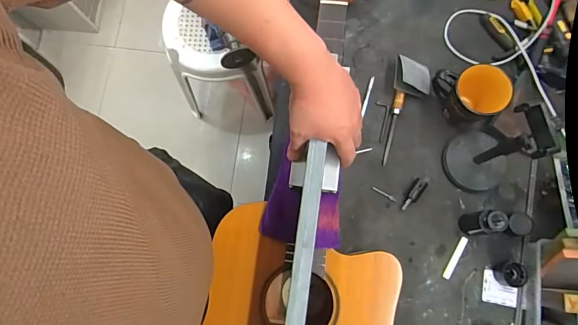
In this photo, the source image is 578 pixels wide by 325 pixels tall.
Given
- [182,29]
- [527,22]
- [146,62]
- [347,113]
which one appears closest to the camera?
[347,113]

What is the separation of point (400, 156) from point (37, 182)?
1.989 feet

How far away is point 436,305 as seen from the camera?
2.087ft

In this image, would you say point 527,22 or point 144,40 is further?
point 144,40

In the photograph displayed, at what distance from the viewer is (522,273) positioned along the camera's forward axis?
60.5 cm

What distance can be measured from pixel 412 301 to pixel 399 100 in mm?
366

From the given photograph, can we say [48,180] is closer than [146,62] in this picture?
Yes

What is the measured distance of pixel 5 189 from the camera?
16.4 centimetres

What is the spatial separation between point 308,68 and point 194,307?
0.30 metres

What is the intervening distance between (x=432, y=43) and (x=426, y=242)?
1.265 ft

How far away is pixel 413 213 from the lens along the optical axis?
0.66 meters

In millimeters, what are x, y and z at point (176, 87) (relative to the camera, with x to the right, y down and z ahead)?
(-477, -317, 1546)

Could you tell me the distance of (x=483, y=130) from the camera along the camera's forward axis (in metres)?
0.67

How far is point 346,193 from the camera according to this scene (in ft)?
2.24

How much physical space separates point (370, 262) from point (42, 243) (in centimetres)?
44.3

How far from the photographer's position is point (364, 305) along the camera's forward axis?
20.70 inches

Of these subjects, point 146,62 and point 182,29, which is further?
point 146,62

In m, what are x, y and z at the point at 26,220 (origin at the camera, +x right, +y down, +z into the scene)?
(-0.125, 0.028, 0.173)

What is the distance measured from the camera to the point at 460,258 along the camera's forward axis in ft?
2.12

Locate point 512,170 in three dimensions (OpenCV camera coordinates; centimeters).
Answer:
(41.0, 1.5, 66.7)

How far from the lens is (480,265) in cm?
64.5

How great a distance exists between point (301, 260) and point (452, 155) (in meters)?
0.38

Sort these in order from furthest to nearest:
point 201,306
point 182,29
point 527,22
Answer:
point 182,29
point 527,22
point 201,306
